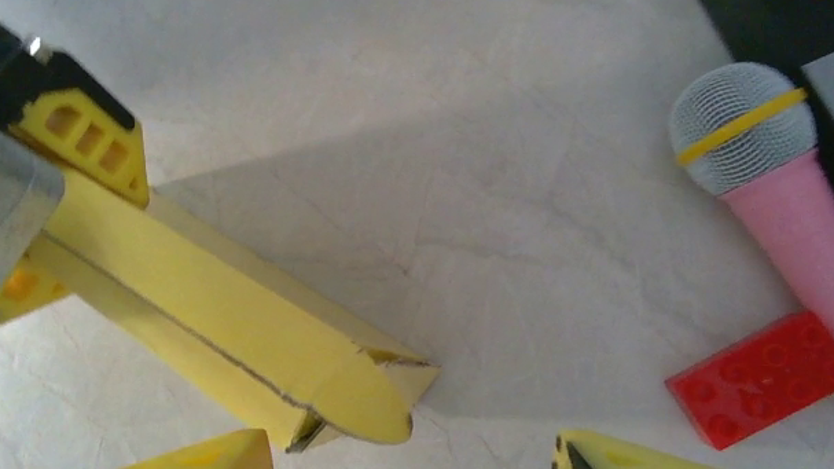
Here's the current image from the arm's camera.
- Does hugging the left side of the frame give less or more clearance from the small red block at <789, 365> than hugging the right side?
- more
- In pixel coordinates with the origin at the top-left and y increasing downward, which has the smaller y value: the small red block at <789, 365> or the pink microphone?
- the pink microphone
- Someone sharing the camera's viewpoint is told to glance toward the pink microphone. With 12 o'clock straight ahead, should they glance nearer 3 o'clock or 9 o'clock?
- 3 o'clock
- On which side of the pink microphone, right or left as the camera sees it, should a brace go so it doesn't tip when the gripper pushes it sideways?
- right
